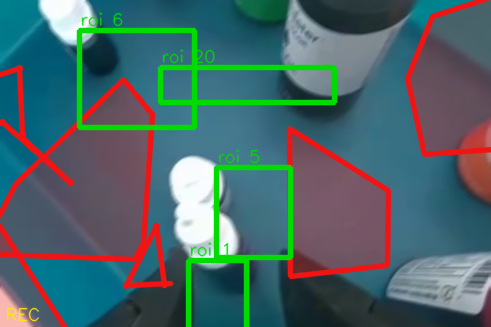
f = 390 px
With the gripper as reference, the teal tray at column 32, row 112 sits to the left.
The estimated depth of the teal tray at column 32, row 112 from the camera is 19cm.
